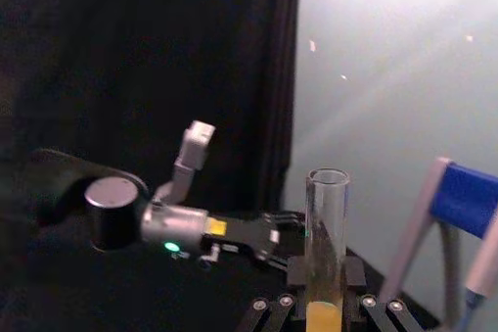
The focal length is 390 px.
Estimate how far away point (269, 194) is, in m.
1.169
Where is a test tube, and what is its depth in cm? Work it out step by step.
Location: (321, 278)
Edges: (305, 257), (344, 257)
Size in the image = 344 - 305 = 39 px
Real size: about 1.5 cm
Distance from the camera = focal length * real size / size in the image = 390 * 1.5 / 39 = 15.0 cm
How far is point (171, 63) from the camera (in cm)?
100.8
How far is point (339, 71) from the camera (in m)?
0.926
